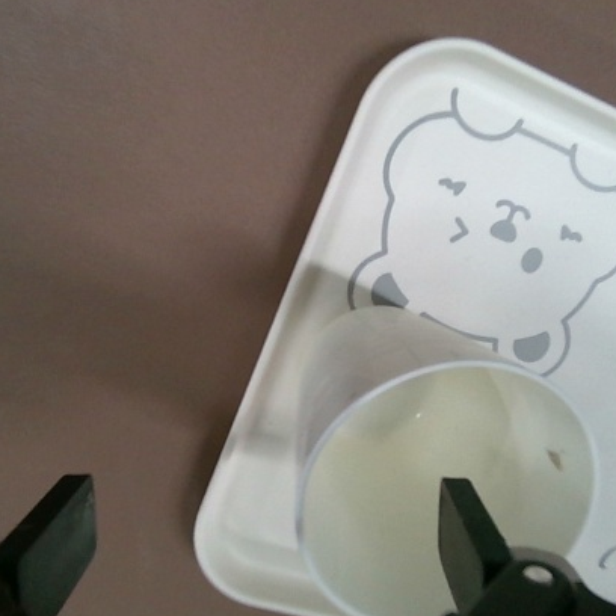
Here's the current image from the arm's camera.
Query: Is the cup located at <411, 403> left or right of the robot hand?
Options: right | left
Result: right
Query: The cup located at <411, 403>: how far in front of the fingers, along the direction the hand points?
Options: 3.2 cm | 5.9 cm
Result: 5.9 cm
